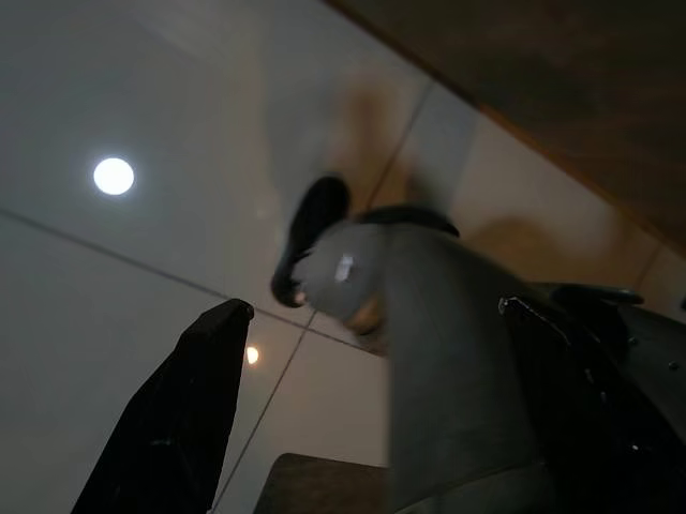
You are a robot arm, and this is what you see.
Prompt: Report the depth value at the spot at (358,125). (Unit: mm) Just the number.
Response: 595

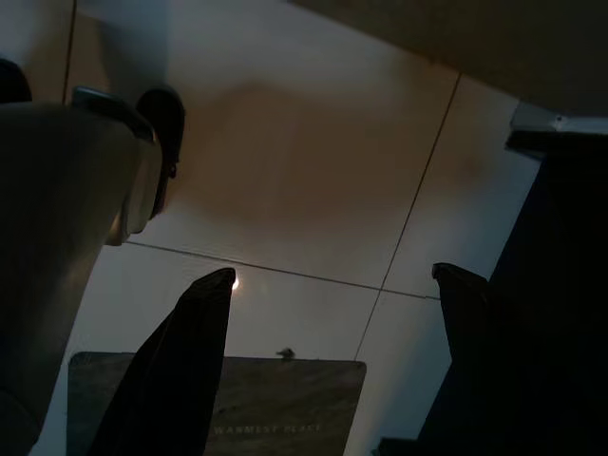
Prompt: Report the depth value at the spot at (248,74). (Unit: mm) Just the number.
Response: 567

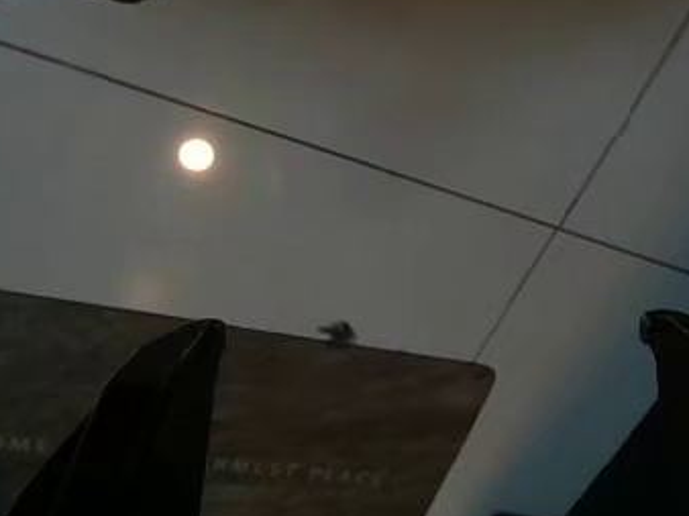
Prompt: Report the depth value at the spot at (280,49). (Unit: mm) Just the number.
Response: 613

